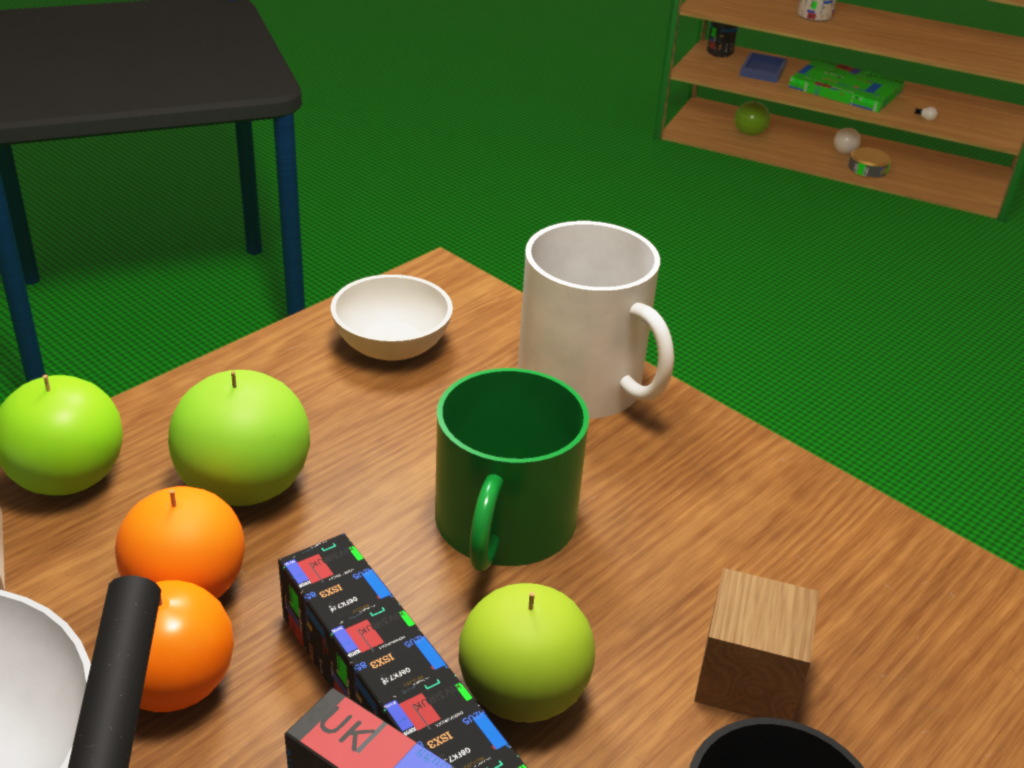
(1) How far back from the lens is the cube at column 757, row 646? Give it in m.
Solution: It's roughly 0.575 m from the lens.
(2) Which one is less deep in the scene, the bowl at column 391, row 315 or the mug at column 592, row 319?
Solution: The mug is the nearer one.
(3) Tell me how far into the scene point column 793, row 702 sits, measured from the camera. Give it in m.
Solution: Close to 0.588 m.
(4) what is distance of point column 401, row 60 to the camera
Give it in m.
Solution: I'd estimate 2.893 m.
